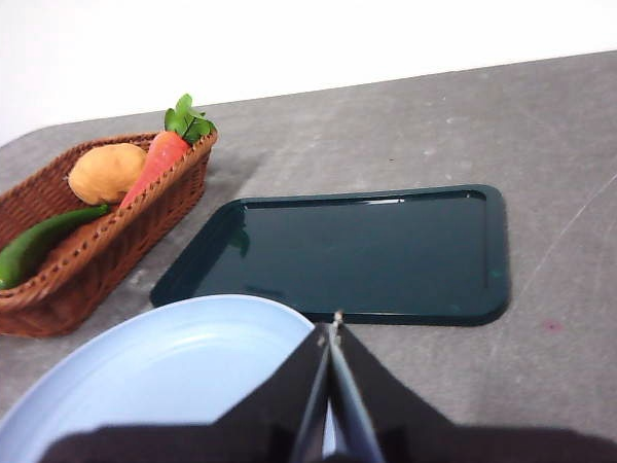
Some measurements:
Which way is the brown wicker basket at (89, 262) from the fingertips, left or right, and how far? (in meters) 0.175 m left
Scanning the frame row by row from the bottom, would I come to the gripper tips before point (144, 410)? no
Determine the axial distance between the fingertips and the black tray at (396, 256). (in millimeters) 216 mm
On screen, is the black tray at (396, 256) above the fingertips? yes
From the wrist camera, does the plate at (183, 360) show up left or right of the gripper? left
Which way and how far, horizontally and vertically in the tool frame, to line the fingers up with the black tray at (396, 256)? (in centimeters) 4.9 cm right and 6.1 cm down
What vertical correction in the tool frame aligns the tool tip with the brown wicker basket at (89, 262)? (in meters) 0.062 m down
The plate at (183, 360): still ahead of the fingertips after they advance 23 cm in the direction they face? no
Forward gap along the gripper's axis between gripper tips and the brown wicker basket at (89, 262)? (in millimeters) 208 mm
